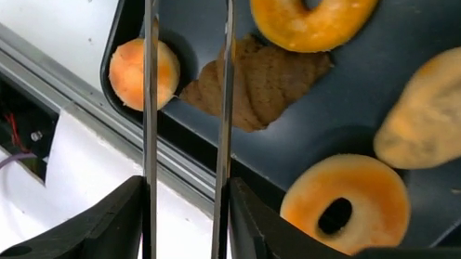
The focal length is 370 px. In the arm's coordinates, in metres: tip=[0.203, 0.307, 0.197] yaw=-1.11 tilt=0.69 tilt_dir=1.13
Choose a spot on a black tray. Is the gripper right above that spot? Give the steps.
Black tray: at (428, 14)
Spot straight below the gripper: (281, 104)
Error right in the image: about 0.084 m
Error up in the image: about 0.064 m
Image right, in the arm's axes = (cos(yaw), sin(yaw)) = (cos(-1.11), sin(-1.11)) = (0.445, -0.896)
Image up, in the arm's axes = (-sin(yaw), cos(yaw)) = (0.896, 0.445)
Move = error right * image right + error up * image up = 0.084 * (0.445, -0.896) + 0.064 * (0.896, 0.445) = (0.095, -0.047) m
Target = tip + move = (0.203, 0.307) + (0.095, -0.047) = (0.298, 0.260) m
Length of the move = sqrt(0.095^2 + (-0.047)^2) = 0.106 m
Lined up (within 0.02 m)? 0.106 >= 0.02, so no
